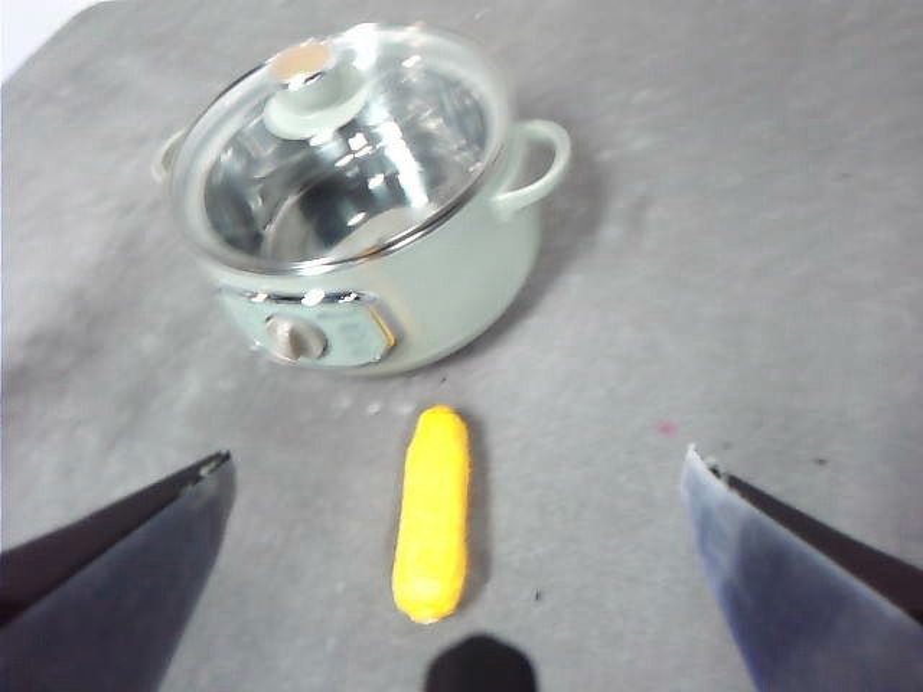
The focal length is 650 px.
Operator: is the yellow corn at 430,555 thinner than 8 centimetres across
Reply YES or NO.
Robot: YES
